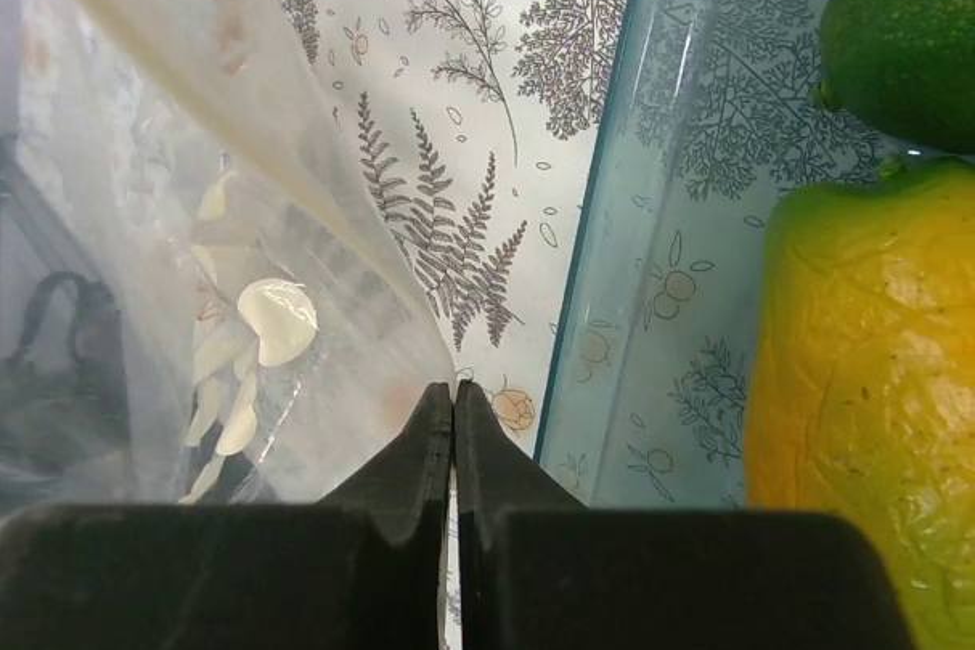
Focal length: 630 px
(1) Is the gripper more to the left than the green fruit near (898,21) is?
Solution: yes
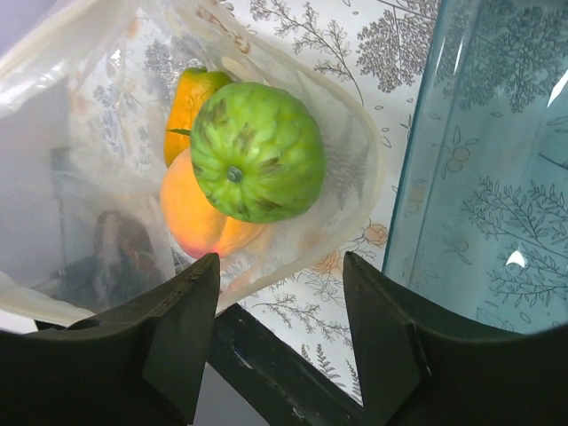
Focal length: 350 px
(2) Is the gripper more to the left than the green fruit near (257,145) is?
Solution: no
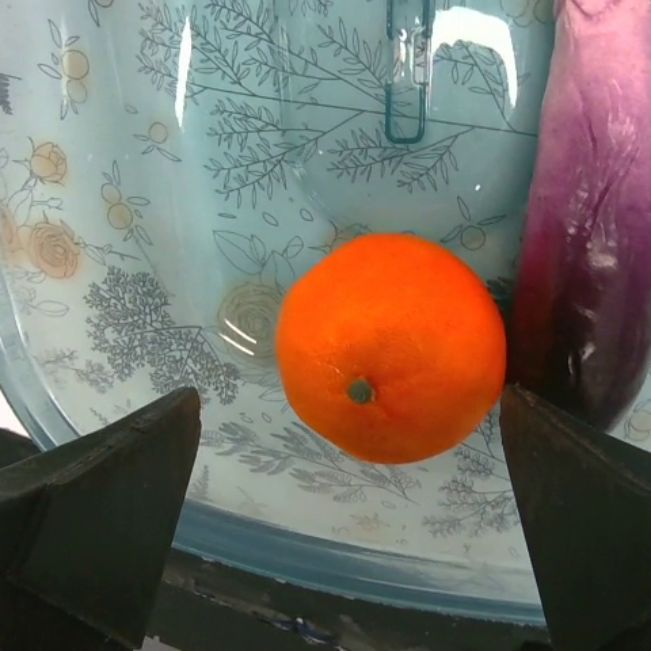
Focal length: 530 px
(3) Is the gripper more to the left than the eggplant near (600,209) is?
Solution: yes
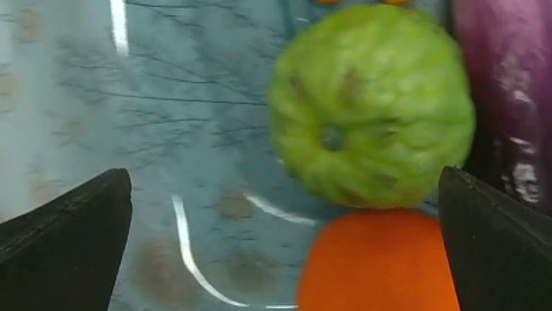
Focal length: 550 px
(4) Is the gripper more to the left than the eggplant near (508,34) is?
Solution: yes
